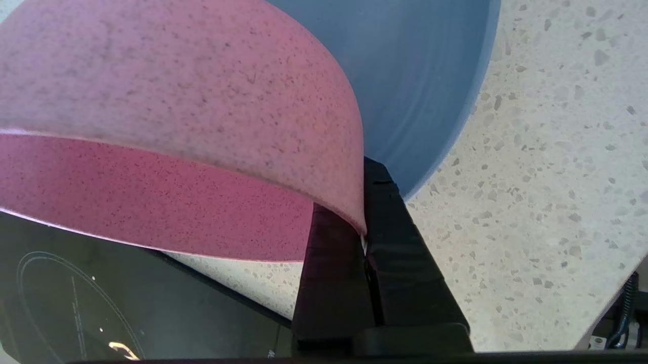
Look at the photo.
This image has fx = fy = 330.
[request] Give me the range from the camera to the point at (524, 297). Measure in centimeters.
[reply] 14.2 cm
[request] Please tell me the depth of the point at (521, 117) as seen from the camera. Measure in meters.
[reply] 0.122 m
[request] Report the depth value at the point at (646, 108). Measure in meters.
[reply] 0.108 m
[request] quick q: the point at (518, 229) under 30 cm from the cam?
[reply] Yes
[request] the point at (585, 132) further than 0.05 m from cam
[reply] Yes
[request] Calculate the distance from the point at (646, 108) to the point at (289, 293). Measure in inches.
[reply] 7.5 in
